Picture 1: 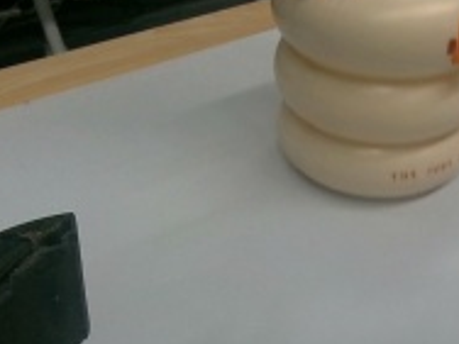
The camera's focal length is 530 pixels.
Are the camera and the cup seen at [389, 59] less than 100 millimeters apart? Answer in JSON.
{"estimate": false}
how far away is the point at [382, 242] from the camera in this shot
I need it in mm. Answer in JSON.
{"estimate_mm": 232}
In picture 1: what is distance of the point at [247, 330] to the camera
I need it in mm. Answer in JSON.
{"estimate_mm": 204}
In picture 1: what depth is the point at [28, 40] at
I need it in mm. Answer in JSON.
{"estimate_mm": 1901}
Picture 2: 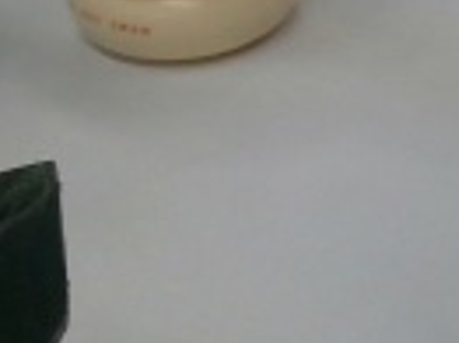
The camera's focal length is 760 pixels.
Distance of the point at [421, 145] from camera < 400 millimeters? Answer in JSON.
{"estimate": true}
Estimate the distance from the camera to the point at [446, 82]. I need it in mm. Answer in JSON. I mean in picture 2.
{"estimate_mm": 295}
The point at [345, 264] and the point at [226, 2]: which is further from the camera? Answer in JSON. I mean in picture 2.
{"estimate": "point at [226, 2]"}
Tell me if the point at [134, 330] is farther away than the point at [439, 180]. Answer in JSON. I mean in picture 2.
{"estimate": false}
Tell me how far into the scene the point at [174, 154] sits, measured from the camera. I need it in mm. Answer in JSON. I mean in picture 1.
{"estimate_mm": 298}
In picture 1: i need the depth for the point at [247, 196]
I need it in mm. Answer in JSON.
{"estimate_mm": 265}
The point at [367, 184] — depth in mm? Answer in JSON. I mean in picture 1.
{"estimate_mm": 241}
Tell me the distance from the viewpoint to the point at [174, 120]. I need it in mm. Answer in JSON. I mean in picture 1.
{"estimate_mm": 324}
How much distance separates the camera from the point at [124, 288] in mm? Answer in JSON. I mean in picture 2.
{"estimate_mm": 226}
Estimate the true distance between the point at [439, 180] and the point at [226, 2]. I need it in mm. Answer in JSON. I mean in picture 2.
{"estimate_mm": 119}
